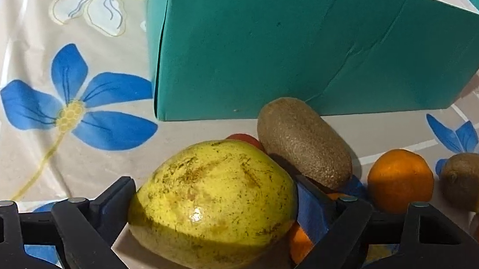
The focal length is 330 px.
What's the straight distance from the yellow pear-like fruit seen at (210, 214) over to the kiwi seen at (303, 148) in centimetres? 7.5
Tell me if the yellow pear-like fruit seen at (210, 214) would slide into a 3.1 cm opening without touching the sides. No.
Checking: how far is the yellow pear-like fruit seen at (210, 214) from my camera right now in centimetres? 10.7
